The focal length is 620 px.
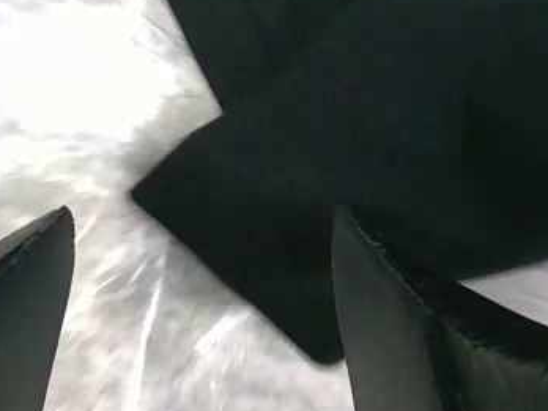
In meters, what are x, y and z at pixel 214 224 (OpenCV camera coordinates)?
(-0.017, 0.005, 0.171)

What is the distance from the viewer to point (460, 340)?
7.7cm

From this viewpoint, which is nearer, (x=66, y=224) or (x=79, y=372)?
(x=66, y=224)

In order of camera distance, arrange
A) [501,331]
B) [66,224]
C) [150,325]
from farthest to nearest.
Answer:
1. [150,325]
2. [66,224]
3. [501,331]

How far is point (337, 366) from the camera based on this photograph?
0.611ft

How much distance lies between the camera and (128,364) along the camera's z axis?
192mm

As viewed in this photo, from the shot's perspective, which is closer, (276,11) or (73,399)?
(276,11)

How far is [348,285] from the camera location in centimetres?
13.1

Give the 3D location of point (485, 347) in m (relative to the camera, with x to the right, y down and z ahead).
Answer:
(0.024, 0.016, 0.073)

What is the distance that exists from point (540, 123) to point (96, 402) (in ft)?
0.50

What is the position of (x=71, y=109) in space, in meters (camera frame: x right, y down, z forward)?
(-0.055, -0.026, 0.164)

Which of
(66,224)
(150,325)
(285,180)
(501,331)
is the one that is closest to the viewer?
(501,331)

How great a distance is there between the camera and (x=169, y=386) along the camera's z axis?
0.634 feet

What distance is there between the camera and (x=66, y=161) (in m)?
0.17

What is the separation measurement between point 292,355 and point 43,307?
8.4 centimetres

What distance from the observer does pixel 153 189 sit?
17.0 centimetres

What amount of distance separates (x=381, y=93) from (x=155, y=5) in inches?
2.43

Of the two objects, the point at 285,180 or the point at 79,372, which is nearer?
the point at 285,180

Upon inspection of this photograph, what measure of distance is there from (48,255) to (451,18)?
0.11 meters

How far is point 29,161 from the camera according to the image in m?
0.17

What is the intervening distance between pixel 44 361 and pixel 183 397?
7.5 centimetres

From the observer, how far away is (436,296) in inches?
3.77

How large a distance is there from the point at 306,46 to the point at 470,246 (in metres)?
0.07
